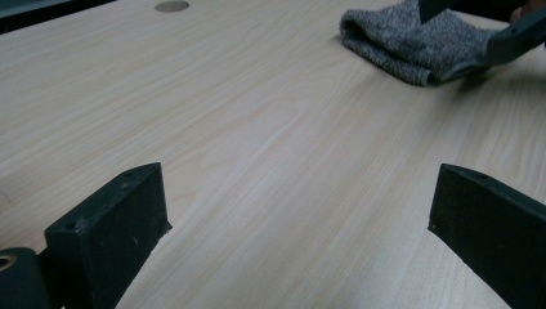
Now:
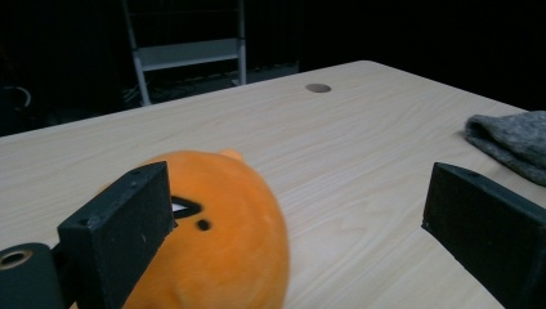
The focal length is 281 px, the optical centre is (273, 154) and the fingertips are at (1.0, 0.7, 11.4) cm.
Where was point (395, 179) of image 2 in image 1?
[250, 111]
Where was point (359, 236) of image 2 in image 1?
[185, 205]
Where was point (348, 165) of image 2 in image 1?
[191, 104]
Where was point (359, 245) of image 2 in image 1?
[183, 220]
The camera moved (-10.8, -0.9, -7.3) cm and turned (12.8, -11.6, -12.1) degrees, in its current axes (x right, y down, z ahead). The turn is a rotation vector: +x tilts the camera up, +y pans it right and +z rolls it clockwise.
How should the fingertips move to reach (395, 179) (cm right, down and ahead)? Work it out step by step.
Match in image 1: (250, 111)
Lens distortion: small
With the camera's turn undone = (250, 111) rotated by (-12.8, 11.6, 12.1) degrees = (310, 176)
Shift in x = 310 - 395 = -85 px
Pixels from centre = 310 - 273 = 37 px
Depth = (focal length * move right - pixels from centre * move ahead) / shift = (281 * (-10.8) - 37 * (-7.3)) / (-85) = (-3034.8 - (-270.1)) / (-85) = -2764.7 / (-85) = 32.5 cm
Right of the camera ~ 14.3 cm
Down from the camera ~ 2.9 cm
Offset = (right, down, depth) - fingertips = (14.3, 2.9, 32.5) - (1.0, 0.7, 11.4) = (13.3, 2.2, 21.1) cm
Between the fingers? no
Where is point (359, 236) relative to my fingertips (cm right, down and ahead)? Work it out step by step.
Match in image 1: (185, 205)
Lens distortion: small
With the camera's turn undone = (185, 205) rotated by (-12.8, 11.6, 12.1) degrees = (226, 255)
Shift in x = 226 - 359 = -133 px
Pixels from centre = 226 - 273 = -47 px
Depth = (focal length * move right - pixels from centre * move ahead) / shift = (281 * (-10.8) - (-47) * (-7.3)) / (-133) = (-3034.8 - 343.1) / (-133) = -3377.9 / (-133) = 25.4 cm
Right of the camera ~ 7.9 cm
Down from the camera ~ 7.4 cm
Offset = (right, down, depth) - fingertips = (7.9, 7.4, 25.4) - (1.0, 0.7, 11.4) = (6.9, 6.7, 14.0) cm
Between the fingers? no
